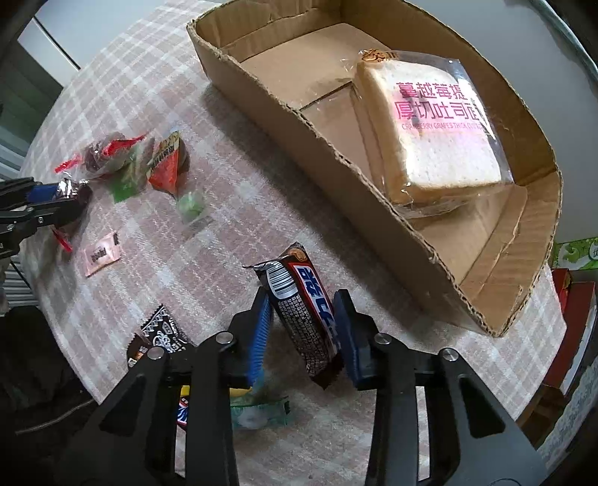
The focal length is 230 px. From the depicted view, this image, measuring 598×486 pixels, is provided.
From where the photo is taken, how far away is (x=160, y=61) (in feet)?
0.478

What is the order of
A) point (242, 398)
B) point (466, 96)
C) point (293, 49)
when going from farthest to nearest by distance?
point (293, 49) > point (242, 398) > point (466, 96)

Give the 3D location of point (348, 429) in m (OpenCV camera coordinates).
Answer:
(0.034, 0.135, 0.117)

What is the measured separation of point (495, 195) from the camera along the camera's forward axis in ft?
0.426

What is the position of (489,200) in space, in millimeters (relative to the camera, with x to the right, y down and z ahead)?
(144, -27, 129)

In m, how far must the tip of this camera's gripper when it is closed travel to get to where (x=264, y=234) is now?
0.043

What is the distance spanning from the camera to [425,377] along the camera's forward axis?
0.060 m

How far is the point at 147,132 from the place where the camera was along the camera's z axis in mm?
137

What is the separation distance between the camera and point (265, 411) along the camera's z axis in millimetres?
114

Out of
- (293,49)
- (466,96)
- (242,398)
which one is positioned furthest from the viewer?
(293,49)

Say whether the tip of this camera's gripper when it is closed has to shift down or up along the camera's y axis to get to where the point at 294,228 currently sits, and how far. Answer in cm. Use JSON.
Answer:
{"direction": "up", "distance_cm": 4.1}

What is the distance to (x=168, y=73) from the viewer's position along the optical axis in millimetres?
144

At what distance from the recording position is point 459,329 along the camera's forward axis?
0.126 metres

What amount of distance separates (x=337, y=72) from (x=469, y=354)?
23.5 centimetres

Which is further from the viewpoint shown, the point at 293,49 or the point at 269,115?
the point at 293,49

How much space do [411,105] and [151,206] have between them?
0.172 m

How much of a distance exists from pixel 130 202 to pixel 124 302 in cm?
7.1

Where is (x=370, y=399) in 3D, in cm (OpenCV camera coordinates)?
(4.7, 10.9, 12.0)

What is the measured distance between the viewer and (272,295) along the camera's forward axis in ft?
0.358

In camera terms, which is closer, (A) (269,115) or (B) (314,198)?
(A) (269,115)

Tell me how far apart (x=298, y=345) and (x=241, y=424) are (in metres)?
0.079

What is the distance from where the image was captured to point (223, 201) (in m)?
0.132

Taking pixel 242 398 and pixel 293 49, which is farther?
pixel 293 49

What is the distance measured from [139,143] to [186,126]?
44 millimetres

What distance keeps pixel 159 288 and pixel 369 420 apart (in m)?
0.169

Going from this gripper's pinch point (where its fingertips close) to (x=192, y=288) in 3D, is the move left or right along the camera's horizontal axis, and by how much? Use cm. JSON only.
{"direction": "left", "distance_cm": 6.6}

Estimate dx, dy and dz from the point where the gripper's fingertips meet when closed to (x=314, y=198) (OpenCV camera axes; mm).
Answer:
(7, -58, 4)
